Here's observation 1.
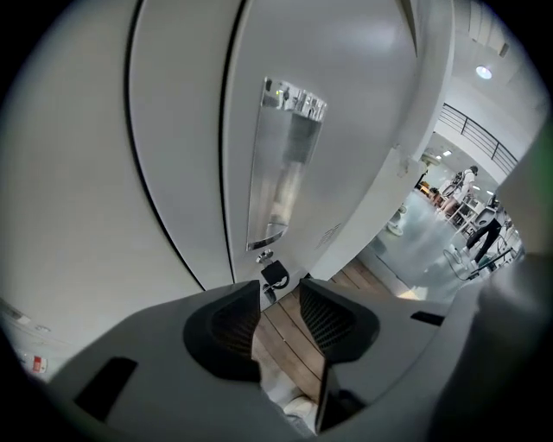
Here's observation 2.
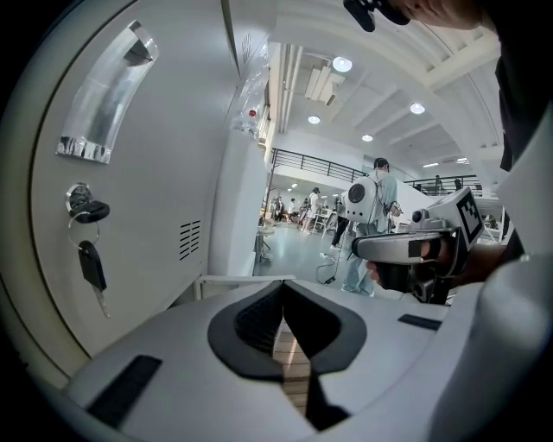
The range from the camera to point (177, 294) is 6.2 inches.
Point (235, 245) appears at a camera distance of 14.7 inches.
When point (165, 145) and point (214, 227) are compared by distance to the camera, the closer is point (165, 145).
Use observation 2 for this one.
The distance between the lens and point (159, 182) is 4.1 inches.
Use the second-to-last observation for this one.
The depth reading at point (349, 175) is 5.7 inches.
